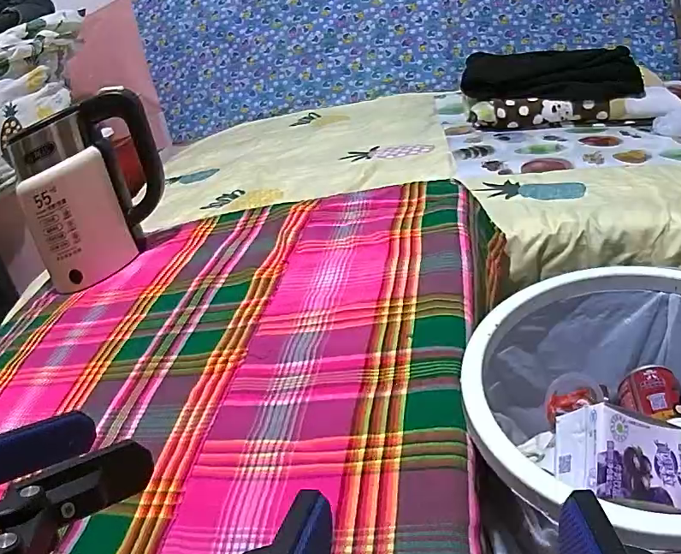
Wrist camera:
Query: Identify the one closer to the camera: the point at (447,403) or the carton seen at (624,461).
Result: carton seen at (624,461)
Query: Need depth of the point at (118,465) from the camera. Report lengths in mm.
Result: 155
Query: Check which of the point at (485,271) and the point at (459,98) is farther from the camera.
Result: point at (459,98)
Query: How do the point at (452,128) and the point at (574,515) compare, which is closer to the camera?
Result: point at (574,515)
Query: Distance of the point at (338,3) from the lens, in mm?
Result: 1421
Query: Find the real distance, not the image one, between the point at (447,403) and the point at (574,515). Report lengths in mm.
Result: 198
